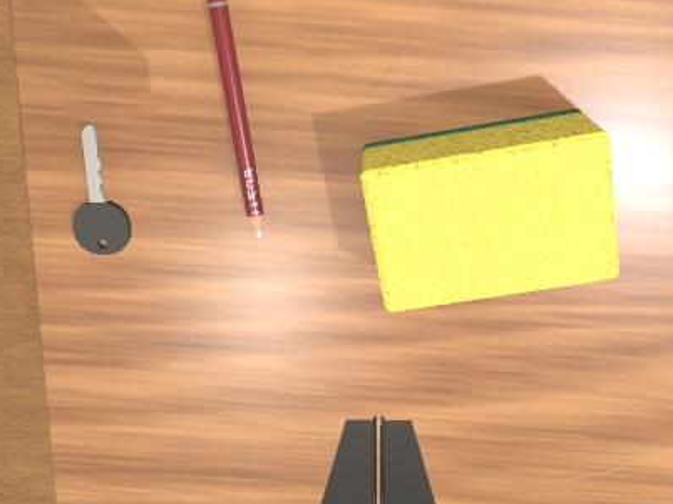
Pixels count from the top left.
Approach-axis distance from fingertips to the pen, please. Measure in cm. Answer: 14.0
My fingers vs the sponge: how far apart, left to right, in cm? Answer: 3.9 right
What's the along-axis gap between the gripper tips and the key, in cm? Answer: 14.4
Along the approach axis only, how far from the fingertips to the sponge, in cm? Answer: 10.9
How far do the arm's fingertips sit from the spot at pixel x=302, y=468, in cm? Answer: 20.0
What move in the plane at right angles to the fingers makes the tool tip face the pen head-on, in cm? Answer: 5.7 left, 6.6 up
